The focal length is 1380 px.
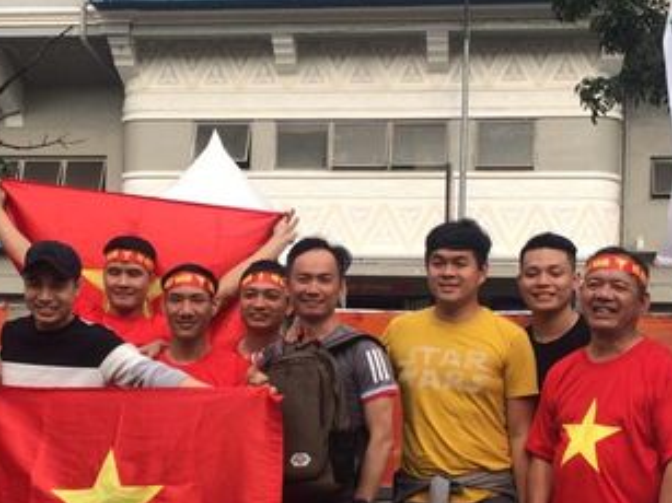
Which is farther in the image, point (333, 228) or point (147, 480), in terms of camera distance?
point (333, 228)

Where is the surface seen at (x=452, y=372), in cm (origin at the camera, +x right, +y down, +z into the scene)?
(41, 43, 491)

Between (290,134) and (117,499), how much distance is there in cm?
1988

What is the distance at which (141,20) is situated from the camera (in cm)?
2432

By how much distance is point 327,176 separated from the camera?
24.4m

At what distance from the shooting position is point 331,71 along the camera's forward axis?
24549 millimetres

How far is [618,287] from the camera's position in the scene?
4599 mm

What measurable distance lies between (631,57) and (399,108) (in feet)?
38.3

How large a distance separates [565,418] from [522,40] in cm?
1989

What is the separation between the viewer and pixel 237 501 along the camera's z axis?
4.81 metres

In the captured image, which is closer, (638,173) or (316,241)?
(316,241)

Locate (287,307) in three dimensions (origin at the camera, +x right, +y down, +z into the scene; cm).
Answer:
(-19, 22, 549)

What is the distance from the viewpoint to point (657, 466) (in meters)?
4.47

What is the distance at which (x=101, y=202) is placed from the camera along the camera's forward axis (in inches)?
307

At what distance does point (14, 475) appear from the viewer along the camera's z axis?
511 cm

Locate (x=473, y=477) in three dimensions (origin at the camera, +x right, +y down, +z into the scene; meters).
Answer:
(0.49, 0.80, 4.87)

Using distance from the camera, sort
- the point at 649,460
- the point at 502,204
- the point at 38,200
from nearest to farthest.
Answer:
the point at 649,460, the point at 38,200, the point at 502,204

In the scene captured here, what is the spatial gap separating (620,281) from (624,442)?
0.54m

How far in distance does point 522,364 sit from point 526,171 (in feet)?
62.7

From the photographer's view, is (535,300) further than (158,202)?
No

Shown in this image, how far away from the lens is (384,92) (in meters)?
24.4

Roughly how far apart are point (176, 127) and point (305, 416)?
2017cm

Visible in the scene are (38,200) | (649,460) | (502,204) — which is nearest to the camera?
(649,460)
